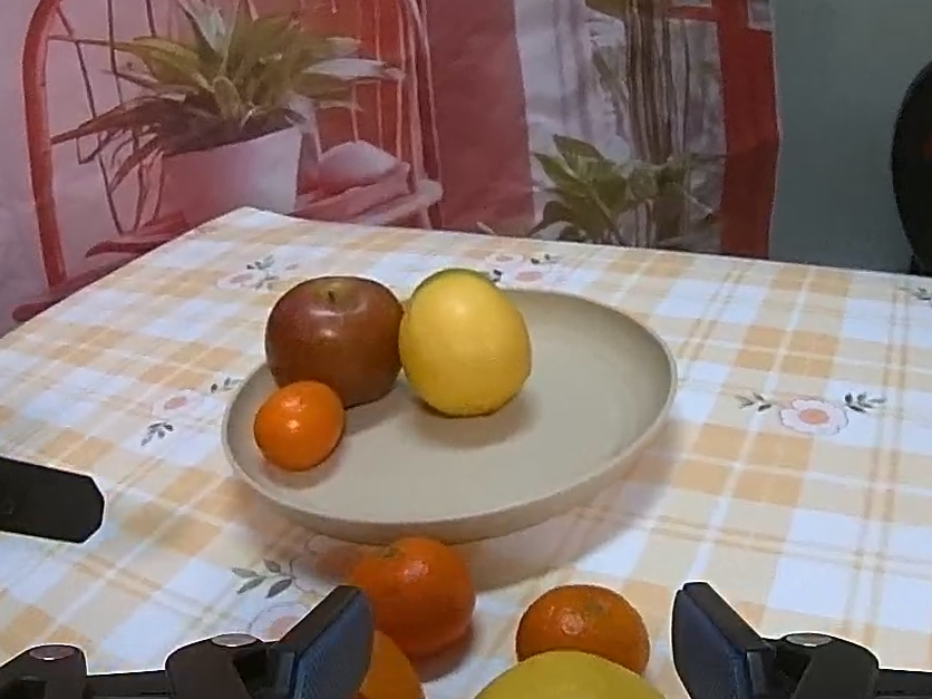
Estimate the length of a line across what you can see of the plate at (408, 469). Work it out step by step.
Physical size ≈ 18.4 cm
Endpoints: (256, 490), (673, 361)
Apparent size = √((673 - 256)² + (490 - 361)²) = 436 px
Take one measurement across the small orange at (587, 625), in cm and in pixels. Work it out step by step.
Physical size ≈ 3.6 cm
Endpoints: (521, 619), (647, 632)
Apparent size = √((647 - 521)² + (632 - 619)²) = 127 px
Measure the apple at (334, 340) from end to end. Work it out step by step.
Physical size ≈ 6.1 cm
Endpoints: (264, 338), (397, 343)
Apparent size = √((397 - 264)² + (343 - 338)²) = 133 px
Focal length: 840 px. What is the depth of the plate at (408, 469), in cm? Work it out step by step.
Depth = focal length · physical size / apparent size = 840 · 18.4 / 436 = 35.4 cm
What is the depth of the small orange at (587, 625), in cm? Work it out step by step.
Depth = focal length · physical size / apparent size = 840 · 3.6 / 127 = 23.8 cm
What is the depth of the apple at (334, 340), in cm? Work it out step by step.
Depth = focal length · physical size / apparent size = 840 · 6.1 / 133 = 38.5 cm
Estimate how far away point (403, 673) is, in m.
0.22
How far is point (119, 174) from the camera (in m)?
0.70
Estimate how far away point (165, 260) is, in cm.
63.9
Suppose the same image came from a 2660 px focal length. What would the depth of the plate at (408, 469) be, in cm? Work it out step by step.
Depth = focal length · physical size / apparent size = 2660 · 18.4 / 436 = 112.3 cm
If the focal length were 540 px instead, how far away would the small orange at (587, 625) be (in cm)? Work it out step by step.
Depth = focal length · physical size / apparent size = 540 · 3.6 / 127 = 15.3 cm
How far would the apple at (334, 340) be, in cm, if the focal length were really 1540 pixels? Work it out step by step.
Depth = focal length · physical size / apparent size = 1540 · 6.1 / 133 = 70.6 cm
